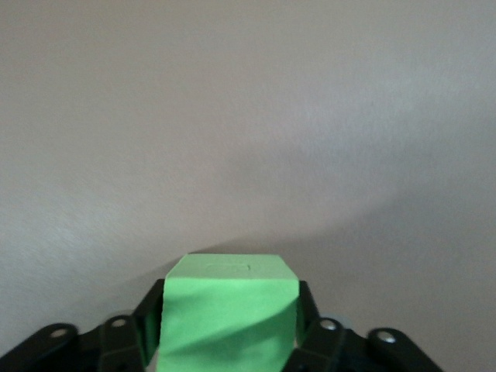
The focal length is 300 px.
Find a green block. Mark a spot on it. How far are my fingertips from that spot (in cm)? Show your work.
Where the fingertips would meet: at (231, 302), depth ~ 16.4 cm
Green block: at (229, 313), depth ~ 13.1 cm
Forward = object depth - fingertip depth = 13.1 - 16.4 = -3.3 cm
Right of the fingertips ~ 0.1 cm
Down from the fingertips ~ -0.8 cm
Distance = sqrt(forward**2 + right**2 + down**2) = sqrt((-3.3)**2 + 0.1**2 + (-0.8)**2) = 3.4 cm
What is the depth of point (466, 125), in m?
0.205
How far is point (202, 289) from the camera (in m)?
0.132
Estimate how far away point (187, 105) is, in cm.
18.9
